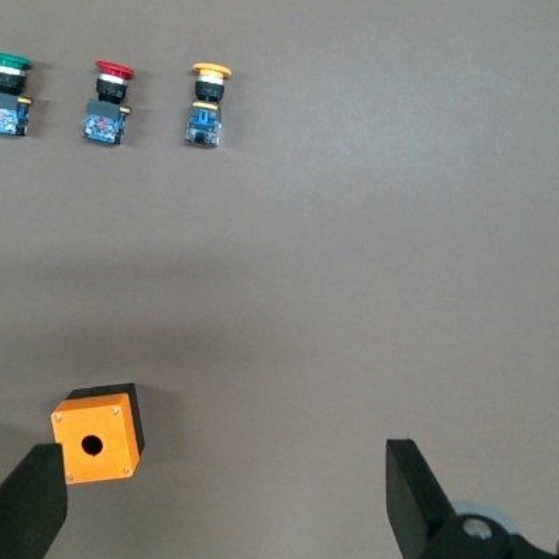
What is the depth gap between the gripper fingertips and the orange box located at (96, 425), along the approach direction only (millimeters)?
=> Along where the gripper points, the separation between its tips and the orange box is 365 mm.
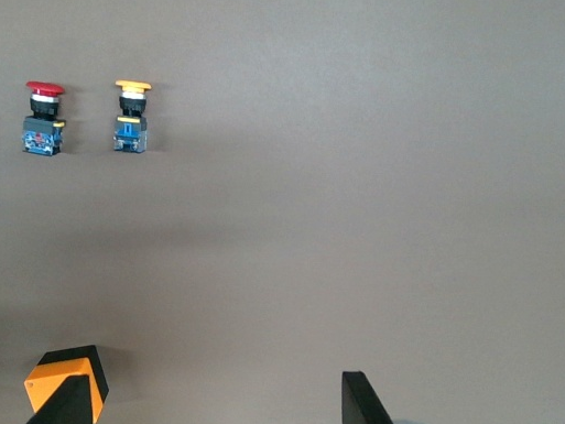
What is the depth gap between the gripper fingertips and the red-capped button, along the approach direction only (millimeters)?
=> Along where the gripper points, the separation between its tips and the red-capped button is 316 mm.
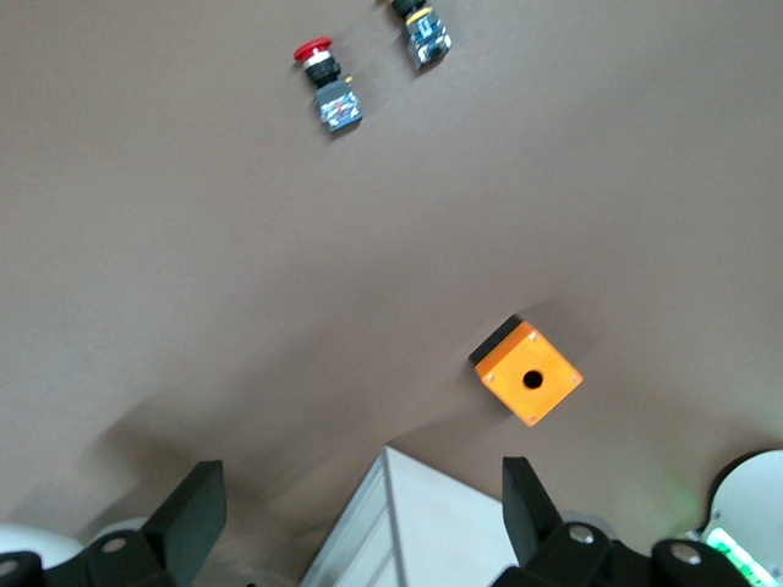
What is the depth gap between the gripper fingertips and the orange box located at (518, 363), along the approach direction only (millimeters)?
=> Along where the gripper points, the separation between its tips and the orange box is 298 mm.
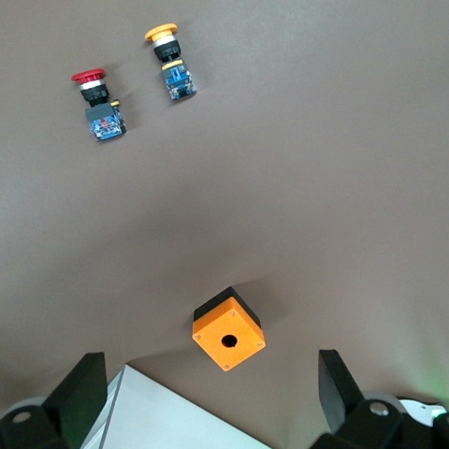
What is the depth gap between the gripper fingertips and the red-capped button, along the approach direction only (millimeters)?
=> Along where the gripper points, the separation between its tips and the red-capped button is 269 mm.
